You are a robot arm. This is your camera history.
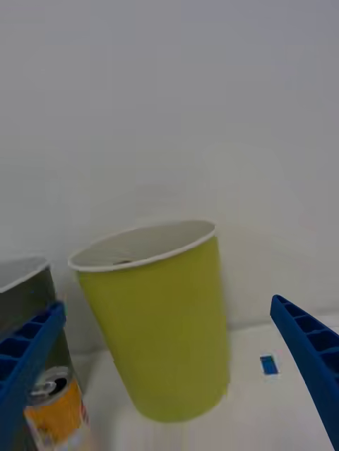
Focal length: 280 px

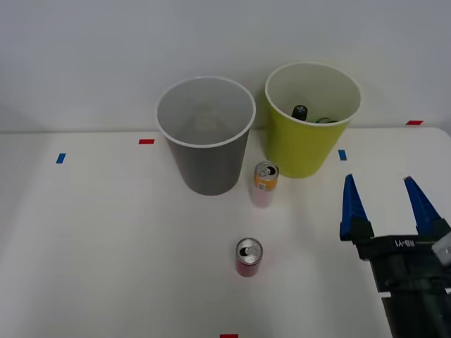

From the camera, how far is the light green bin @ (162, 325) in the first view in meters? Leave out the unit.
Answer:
0.311
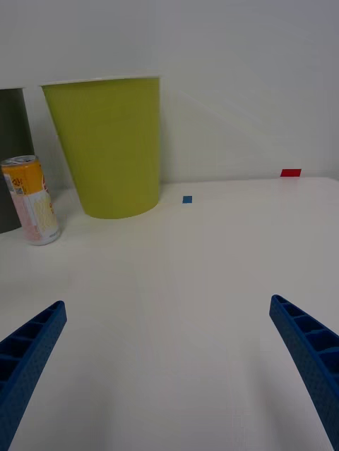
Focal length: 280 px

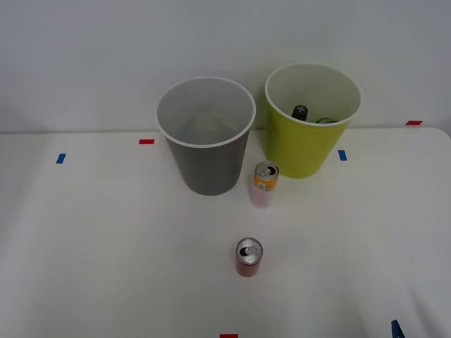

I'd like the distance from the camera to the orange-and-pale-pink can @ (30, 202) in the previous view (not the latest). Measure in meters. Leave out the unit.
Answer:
0.409
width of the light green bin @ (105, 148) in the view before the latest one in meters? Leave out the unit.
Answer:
0.168
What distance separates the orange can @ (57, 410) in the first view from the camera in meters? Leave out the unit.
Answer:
0.261
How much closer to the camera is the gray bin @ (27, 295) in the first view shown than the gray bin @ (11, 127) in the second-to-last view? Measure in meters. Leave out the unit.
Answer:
0.116
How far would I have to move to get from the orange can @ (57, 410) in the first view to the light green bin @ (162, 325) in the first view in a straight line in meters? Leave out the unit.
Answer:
0.128
